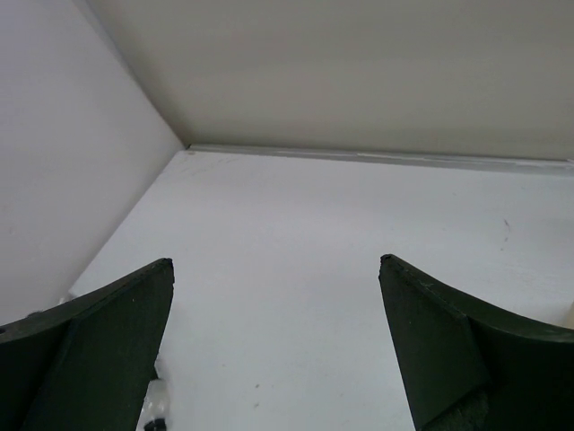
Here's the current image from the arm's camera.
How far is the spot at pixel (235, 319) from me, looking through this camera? ~61.9 centimeters
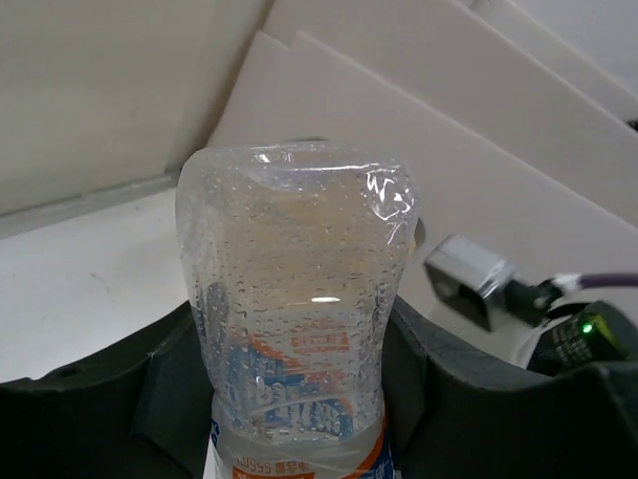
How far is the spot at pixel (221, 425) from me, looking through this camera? ~10.8 centimeters
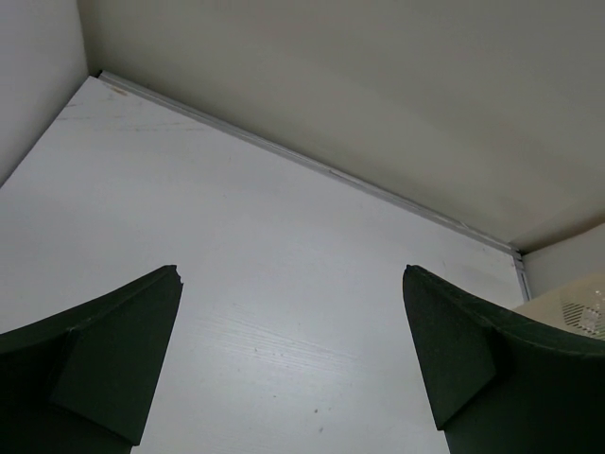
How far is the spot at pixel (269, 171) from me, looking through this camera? ~76.5 centimeters
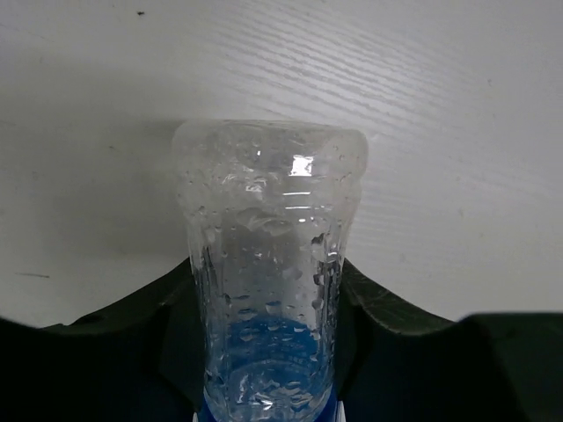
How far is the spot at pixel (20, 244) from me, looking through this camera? ~13.9 centimeters
